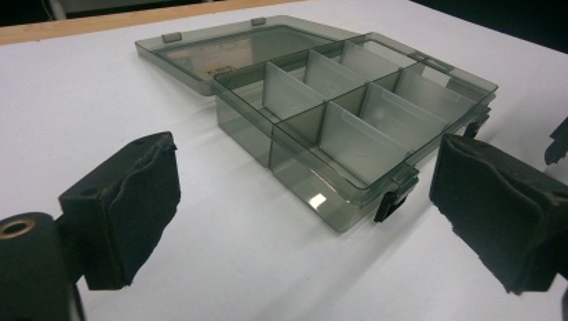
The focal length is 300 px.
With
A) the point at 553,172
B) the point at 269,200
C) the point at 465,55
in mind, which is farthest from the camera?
the point at 465,55

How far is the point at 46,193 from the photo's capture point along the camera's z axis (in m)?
0.168

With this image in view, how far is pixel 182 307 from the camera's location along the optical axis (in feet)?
0.441

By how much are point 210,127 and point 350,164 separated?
109 mm

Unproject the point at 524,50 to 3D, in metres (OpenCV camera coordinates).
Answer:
(0.385, -0.177, 0.475)

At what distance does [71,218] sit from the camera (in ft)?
0.204

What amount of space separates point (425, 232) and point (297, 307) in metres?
0.094

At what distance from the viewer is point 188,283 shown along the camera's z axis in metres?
0.143

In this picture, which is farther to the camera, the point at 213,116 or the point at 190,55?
the point at 190,55

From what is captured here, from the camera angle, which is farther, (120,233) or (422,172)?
(422,172)

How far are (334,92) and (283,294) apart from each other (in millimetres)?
169

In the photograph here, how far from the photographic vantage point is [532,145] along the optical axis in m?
0.271

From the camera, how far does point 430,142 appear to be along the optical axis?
0.176 metres

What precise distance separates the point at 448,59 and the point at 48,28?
0.492 m

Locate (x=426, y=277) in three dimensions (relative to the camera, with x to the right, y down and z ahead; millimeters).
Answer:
(77, 63, 161)

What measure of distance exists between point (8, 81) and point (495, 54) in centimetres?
57.8

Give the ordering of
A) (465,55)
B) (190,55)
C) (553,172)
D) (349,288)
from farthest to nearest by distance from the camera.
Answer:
(465,55)
(190,55)
(553,172)
(349,288)

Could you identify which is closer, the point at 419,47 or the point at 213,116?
the point at 213,116

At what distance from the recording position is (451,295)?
155 millimetres

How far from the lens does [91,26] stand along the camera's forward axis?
35.0 cm

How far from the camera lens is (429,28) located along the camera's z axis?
19.41 inches

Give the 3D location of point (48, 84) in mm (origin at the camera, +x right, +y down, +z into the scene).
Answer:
(-193, -62, 244)

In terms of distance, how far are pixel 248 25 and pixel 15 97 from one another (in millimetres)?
258
